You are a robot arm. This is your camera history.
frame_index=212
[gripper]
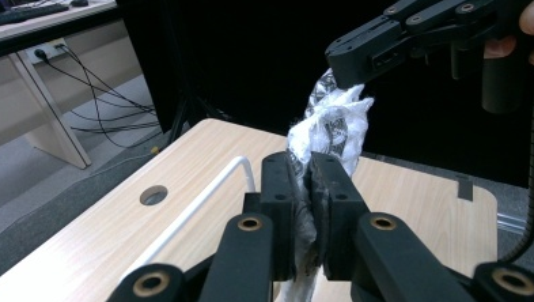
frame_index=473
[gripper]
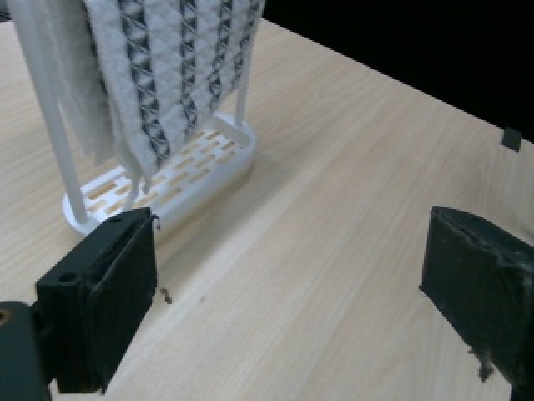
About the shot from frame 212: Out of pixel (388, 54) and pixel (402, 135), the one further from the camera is pixel (402, 135).
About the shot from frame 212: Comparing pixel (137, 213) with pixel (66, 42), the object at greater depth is pixel (66, 42).
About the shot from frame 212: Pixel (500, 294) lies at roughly 4.4 cm from the camera.
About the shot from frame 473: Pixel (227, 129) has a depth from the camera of 32.2 cm.
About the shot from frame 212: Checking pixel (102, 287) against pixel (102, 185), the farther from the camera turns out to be pixel (102, 185).
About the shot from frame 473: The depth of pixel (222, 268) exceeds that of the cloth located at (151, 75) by 8.3 cm.
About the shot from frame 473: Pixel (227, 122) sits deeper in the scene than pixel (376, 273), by 5.3 cm.
